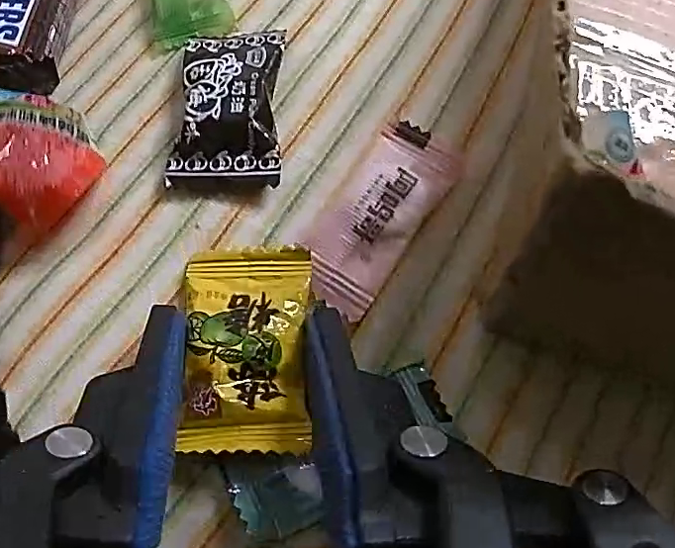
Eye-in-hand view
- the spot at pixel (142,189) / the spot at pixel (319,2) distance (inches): 3.1
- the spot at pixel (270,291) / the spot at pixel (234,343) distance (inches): 0.5
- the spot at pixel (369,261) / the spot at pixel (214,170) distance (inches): 1.7
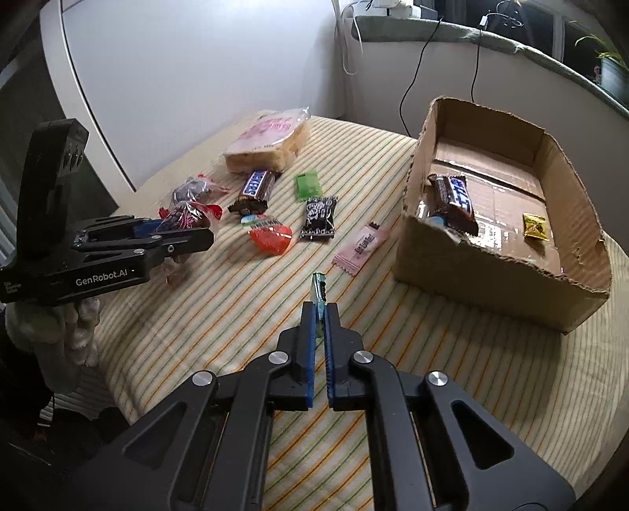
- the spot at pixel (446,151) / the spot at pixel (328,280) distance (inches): 8.7
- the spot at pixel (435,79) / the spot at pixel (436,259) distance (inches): 21.0
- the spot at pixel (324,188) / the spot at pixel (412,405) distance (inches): 8.2
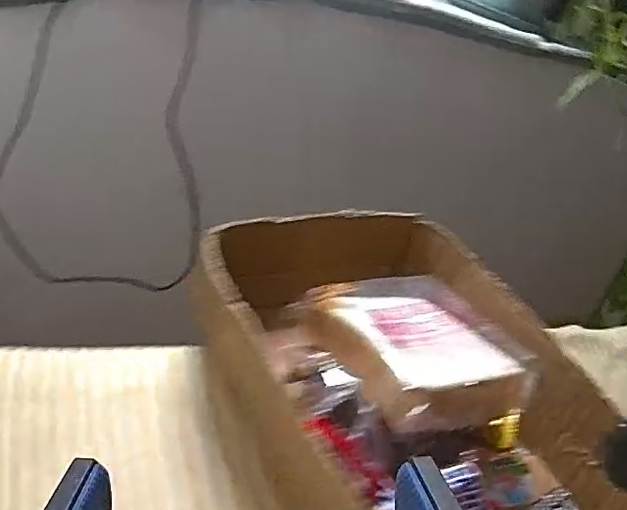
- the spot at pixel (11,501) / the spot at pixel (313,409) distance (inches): 5.6
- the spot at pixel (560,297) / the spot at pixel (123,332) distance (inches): 28.0
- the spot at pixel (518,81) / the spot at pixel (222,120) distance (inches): 14.3
